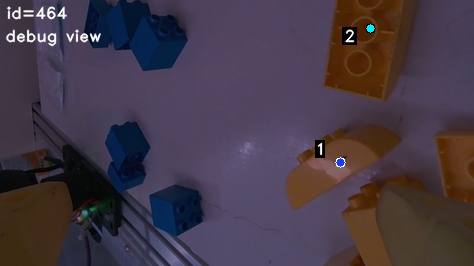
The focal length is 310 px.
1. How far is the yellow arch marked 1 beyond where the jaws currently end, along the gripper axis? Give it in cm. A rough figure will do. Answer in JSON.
{"value_cm": 5}
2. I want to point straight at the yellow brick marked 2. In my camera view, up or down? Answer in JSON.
{"value": "up"}
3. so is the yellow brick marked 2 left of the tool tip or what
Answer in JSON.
{"value": false}
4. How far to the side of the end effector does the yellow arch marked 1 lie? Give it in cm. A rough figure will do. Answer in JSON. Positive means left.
{"left_cm": -6}
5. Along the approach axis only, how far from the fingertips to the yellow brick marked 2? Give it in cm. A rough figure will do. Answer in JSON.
{"value_cm": 8}
